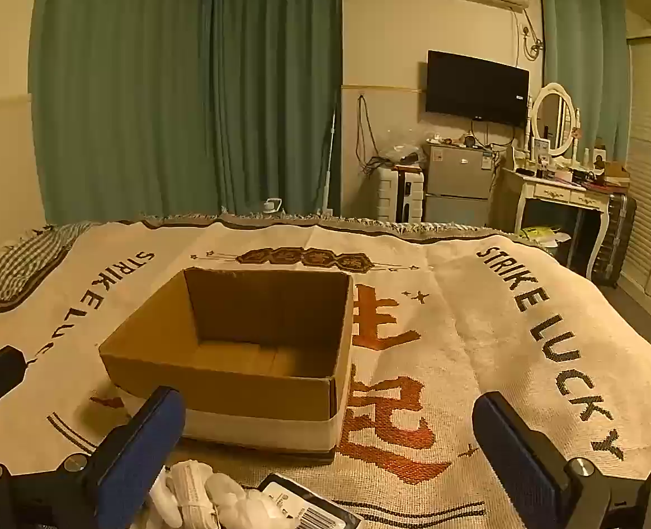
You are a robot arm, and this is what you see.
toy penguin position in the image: not visible
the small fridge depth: 192 cm
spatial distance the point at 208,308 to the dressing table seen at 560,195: 216 cm
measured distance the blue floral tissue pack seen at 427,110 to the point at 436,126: no blue floral tissue pack in this image
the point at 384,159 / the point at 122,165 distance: 155 cm
